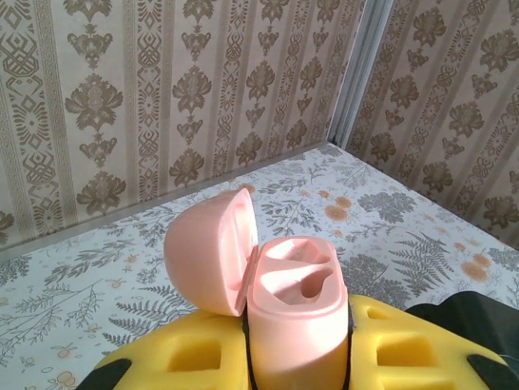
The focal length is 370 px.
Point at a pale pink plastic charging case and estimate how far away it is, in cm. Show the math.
Position in the image: (289, 280)
Edge pixels: (202, 201), (343, 378)
Size in the image = sqrt((343 - 202)**2 + (378 - 201)**2) = 226 px
True size ~ 4.5 cm
Distance = focal length * true size / size in the image = 370 * 4.5 / 226 = 7.4 cm
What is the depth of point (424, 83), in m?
0.76
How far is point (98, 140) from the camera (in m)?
0.48
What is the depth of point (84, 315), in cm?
38.9
